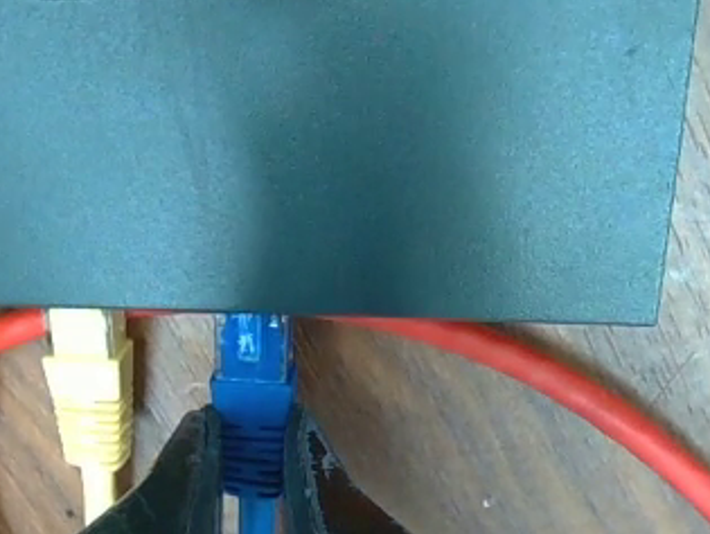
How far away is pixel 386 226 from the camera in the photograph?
0.395ft

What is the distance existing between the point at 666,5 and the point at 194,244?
0.066m

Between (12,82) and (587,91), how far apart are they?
74 mm

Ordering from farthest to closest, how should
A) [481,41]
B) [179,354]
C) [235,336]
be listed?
[179,354] → [235,336] → [481,41]

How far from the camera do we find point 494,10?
0.366 feet

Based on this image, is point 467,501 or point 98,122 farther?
point 467,501

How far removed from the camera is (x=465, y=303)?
4.85 inches

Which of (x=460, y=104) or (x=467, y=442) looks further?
(x=467, y=442)

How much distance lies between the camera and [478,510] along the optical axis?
16.3 cm

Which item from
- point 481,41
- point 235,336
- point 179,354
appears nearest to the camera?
point 481,41

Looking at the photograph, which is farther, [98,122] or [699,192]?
[699,192]

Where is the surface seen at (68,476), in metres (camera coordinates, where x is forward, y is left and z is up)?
(0.166, 0.056, -0.041)

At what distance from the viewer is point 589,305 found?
0.122 meters

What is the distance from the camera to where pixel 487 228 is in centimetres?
12.0

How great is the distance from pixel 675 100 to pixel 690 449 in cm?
7.0

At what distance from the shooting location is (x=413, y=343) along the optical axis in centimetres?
15.4

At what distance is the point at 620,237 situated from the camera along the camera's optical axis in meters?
0.119

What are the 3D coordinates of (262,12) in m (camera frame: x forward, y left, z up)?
(0.113, 0.012, 0.032)

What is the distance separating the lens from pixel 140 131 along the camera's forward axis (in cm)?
11.8

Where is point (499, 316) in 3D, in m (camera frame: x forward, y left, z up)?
(0.124, -0.019, -0.007)

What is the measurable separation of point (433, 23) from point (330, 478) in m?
0.057

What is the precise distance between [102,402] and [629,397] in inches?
3.52

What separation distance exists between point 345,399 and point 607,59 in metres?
0.074
